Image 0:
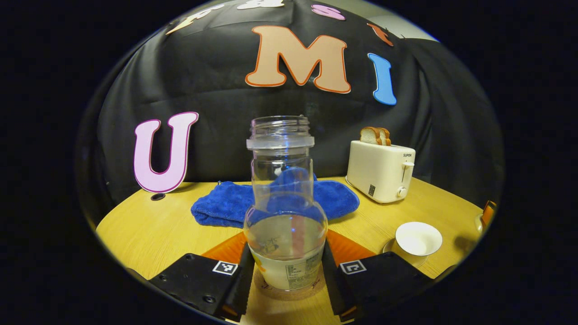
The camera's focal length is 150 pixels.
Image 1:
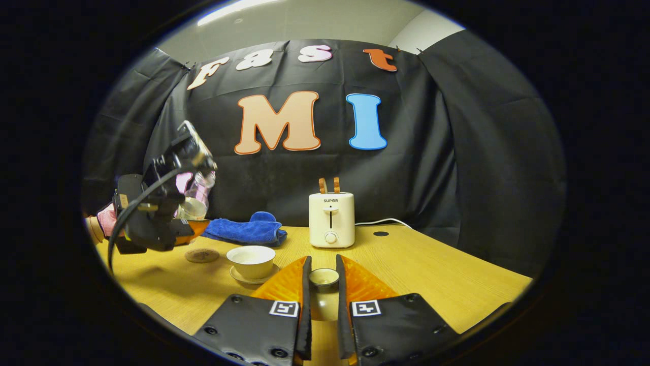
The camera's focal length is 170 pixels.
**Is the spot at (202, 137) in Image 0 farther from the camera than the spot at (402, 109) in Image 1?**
No

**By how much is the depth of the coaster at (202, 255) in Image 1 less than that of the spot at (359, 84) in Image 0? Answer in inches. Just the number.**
5.1

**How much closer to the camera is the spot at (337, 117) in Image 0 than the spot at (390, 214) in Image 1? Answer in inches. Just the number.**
8.3

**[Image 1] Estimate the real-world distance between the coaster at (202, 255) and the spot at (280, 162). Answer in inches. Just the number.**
20.4

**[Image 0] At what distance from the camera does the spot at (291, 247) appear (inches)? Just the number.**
3.0

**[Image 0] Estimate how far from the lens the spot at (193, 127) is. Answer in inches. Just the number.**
14.9

